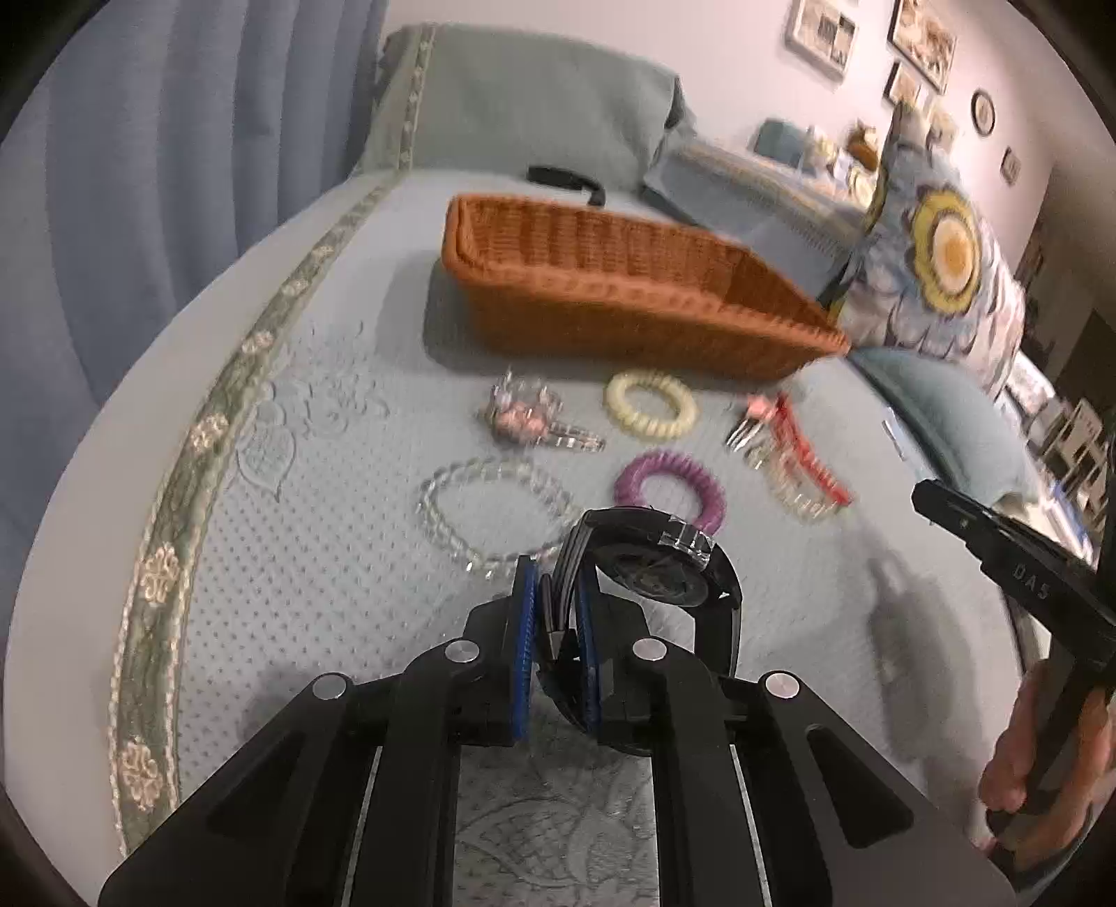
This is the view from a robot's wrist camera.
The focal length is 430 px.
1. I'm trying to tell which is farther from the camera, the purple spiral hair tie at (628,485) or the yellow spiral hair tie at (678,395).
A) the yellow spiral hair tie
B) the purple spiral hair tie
A
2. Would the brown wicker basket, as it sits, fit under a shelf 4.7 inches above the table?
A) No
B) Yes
B
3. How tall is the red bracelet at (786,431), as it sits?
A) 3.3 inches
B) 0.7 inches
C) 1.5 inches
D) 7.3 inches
B
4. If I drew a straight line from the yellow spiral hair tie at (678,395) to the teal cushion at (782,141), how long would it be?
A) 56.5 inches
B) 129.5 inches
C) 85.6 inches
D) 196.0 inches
A
